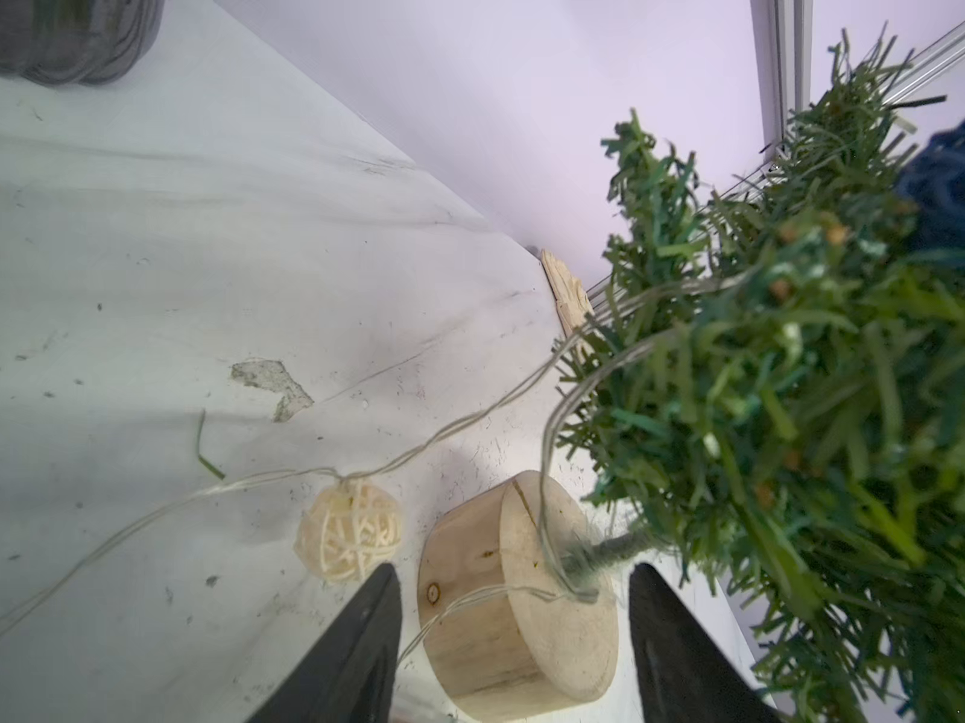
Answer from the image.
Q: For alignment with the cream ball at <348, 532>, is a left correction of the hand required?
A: Yes.
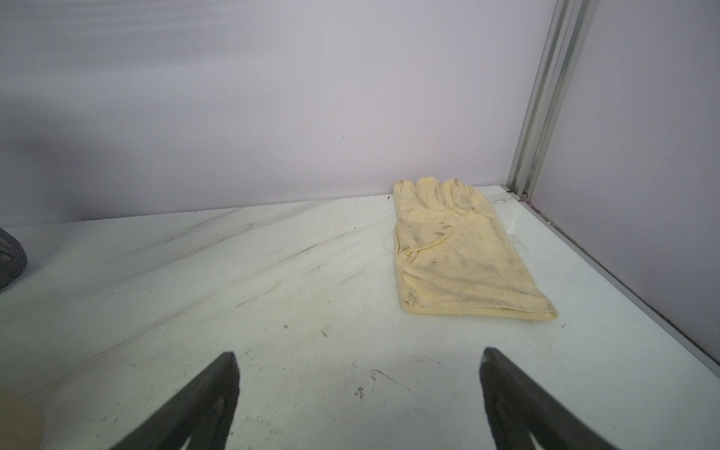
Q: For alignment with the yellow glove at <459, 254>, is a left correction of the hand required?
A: No.
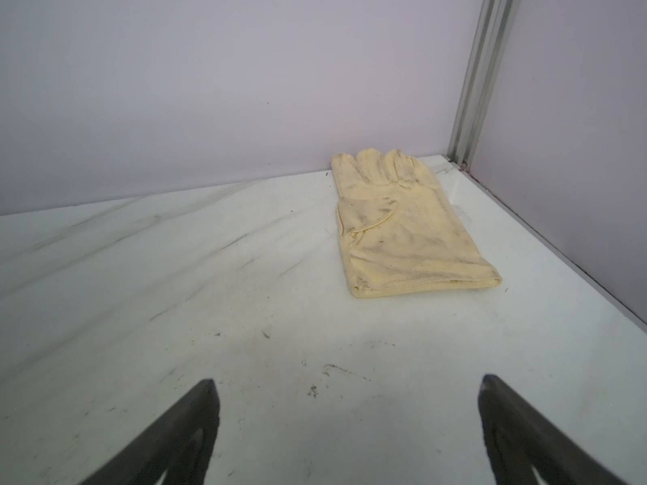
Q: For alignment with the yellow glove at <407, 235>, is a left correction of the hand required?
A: No.
